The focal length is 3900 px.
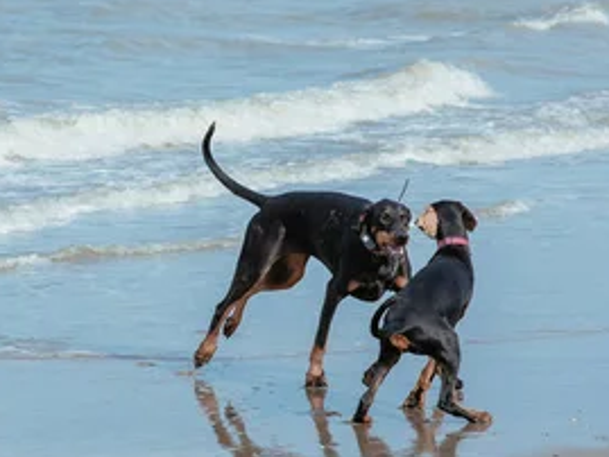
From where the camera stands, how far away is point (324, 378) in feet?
55.6

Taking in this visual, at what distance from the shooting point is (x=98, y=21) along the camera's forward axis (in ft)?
169

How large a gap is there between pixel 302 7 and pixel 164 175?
101 ft

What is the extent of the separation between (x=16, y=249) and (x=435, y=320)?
26.2 feet

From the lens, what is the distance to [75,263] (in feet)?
72.7

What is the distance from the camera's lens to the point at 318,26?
54.3m

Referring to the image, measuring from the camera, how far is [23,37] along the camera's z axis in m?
47.3

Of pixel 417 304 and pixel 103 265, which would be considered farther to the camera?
pixel 103 265

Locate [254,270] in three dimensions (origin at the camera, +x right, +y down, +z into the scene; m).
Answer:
(-0.23, 0.19, 17.82)

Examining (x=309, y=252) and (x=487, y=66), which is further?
(x=487, y=66)

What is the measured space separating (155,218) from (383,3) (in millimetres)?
36427

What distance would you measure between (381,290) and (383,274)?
210mm

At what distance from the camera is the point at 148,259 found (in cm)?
2249

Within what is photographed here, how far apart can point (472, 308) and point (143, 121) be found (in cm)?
1428

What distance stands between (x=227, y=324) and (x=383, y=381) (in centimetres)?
210

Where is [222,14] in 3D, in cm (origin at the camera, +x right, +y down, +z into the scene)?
(-116, -305, 5569)

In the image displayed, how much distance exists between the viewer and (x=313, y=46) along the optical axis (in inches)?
1919

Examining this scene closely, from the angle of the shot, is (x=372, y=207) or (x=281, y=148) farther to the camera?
(x=281, y=148)

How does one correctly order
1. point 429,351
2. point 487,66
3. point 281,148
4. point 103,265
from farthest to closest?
point 487,66
point 281,148
point 103,265
point 429,351

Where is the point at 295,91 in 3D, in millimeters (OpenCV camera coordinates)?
(-89, -1343, 38320)

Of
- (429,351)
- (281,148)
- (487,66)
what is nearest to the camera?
(429,351)

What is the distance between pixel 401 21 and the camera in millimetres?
55973

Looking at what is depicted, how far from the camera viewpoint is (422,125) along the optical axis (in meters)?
35.0
